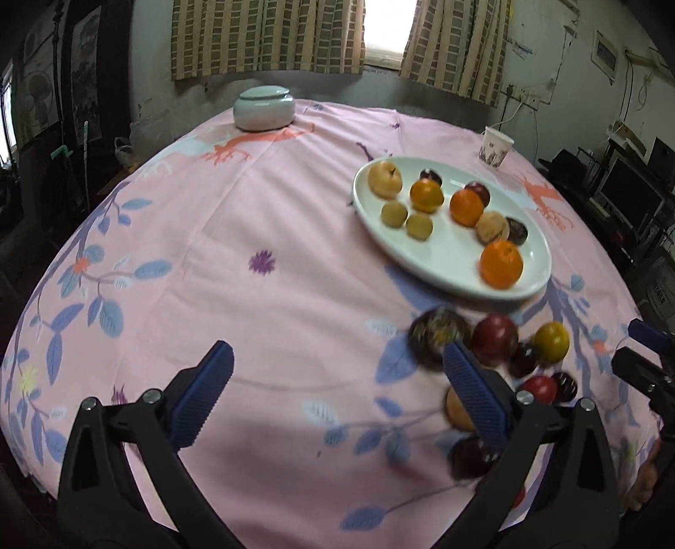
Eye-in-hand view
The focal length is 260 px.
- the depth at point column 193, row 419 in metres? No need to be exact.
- approximately 0.07 m
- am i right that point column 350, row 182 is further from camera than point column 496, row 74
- no
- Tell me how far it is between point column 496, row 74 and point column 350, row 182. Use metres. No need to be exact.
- approximately 1.05 m
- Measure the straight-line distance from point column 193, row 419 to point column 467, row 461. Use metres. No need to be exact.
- approximately 0.15 m
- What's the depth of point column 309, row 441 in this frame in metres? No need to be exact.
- approximately 0.13 m
